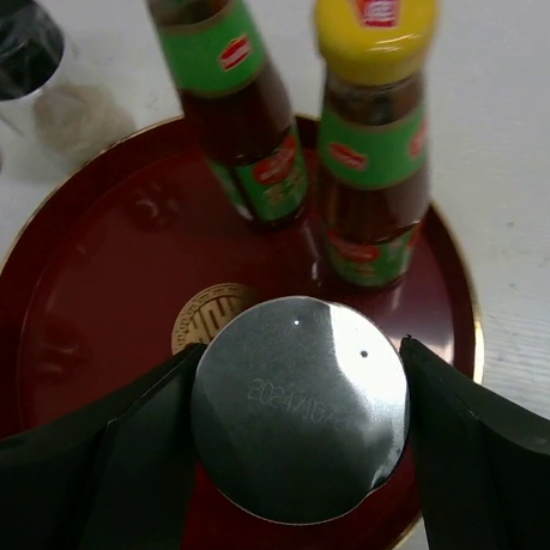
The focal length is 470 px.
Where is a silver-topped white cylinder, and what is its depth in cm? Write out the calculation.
Pixel: (296, 396)
Opposite edges: (300, 296), (300, 524)
Size in pixels = 524 - 296 = 228 px
Physical size ≈ 5.3 cm
Distance from the camera = focal length * physical size / size in pixels = 470 * 5.3 / 228 = 10.9 cm
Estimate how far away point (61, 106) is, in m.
0.28
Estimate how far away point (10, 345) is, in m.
0.30
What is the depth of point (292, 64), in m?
0.35
